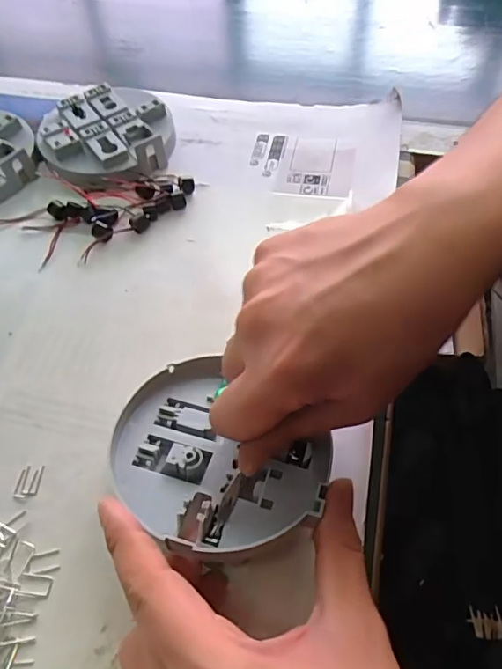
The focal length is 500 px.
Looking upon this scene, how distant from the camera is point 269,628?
22.5 centimetres

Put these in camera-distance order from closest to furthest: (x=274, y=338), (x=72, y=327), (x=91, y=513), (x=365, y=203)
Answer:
(x=274, y=338) → (x=91, y=513) → (x=72, y=327) → (x=365, y=203)

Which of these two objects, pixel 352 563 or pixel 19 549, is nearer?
pixel 352 563

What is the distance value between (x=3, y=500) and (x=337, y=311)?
19.8cm

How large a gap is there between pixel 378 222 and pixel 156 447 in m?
0.148

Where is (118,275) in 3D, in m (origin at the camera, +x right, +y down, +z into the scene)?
(-0.087, -0.039, 0.332)

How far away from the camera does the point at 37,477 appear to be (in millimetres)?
265

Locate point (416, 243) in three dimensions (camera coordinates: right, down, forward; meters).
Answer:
(0.064, -0.035, 0.194)

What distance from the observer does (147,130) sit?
381 mm

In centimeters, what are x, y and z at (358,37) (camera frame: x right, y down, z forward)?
(19.6, -54.1, 91.5)

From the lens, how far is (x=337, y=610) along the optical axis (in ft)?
0.626

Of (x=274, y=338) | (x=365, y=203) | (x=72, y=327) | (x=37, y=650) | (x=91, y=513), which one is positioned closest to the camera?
(x=274, y=338)

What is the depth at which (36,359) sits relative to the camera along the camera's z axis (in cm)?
30.2

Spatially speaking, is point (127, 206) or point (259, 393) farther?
point (127, 206)

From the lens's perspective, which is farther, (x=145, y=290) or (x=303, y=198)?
(x=303, y=198)

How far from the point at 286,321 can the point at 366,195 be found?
19.5 centimetres

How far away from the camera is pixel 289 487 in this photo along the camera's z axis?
0.777 ft

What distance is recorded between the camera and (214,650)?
0.165 m

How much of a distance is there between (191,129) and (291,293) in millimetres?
264

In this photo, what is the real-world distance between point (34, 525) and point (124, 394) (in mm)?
81

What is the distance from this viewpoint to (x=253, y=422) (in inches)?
8.19

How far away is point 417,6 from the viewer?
0.778 metres

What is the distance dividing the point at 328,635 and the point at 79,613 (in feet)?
0.390
